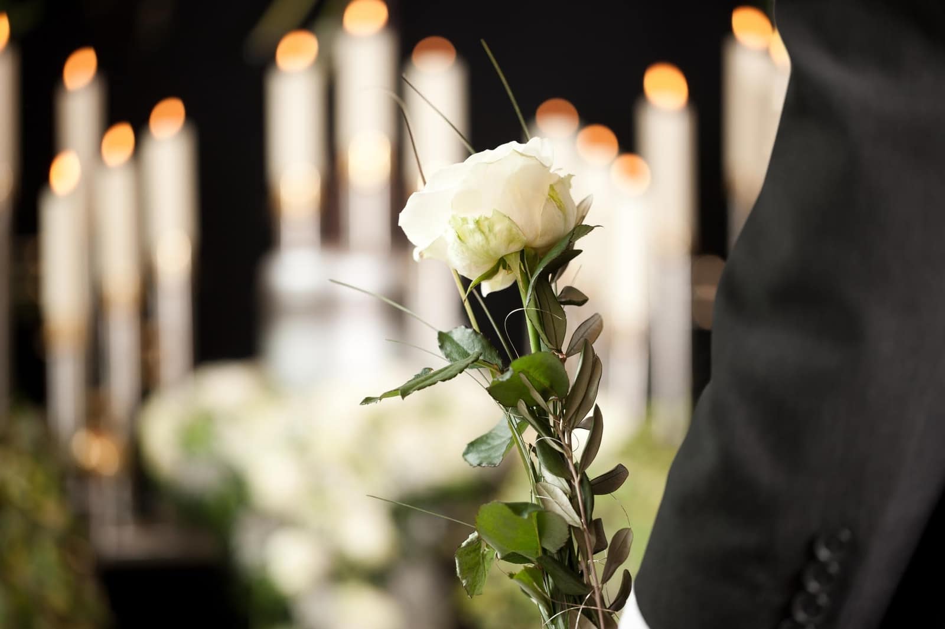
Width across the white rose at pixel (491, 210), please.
Roughly 7.7 cm.
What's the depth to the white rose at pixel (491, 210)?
Roughly 61.3 cm.
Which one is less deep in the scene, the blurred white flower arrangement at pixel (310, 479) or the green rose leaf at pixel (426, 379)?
The green rose leaf.
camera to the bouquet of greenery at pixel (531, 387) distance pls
Roughly 60.4 cm.
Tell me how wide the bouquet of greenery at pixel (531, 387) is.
Roughly 10.8 cm.
